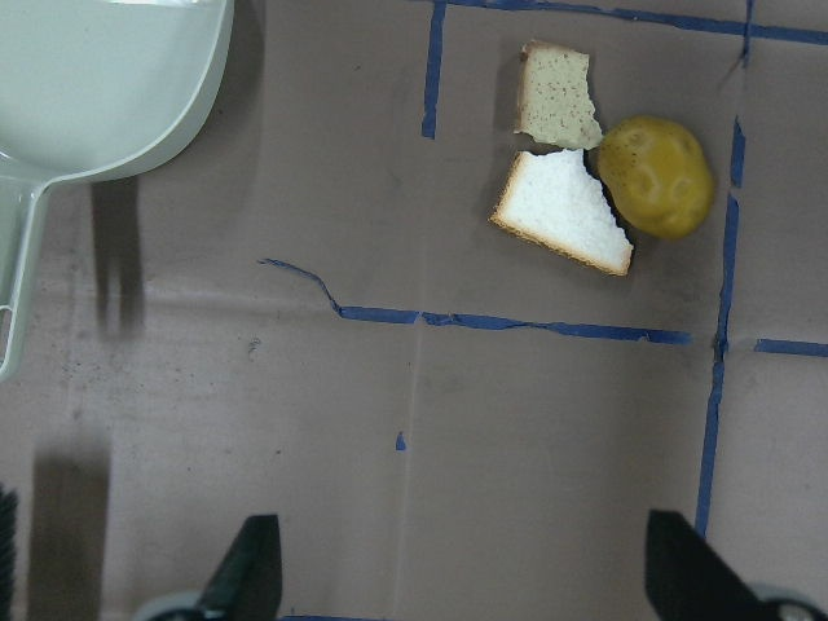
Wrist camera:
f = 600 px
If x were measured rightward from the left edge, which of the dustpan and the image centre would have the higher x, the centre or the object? the centre
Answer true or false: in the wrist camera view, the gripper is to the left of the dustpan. false
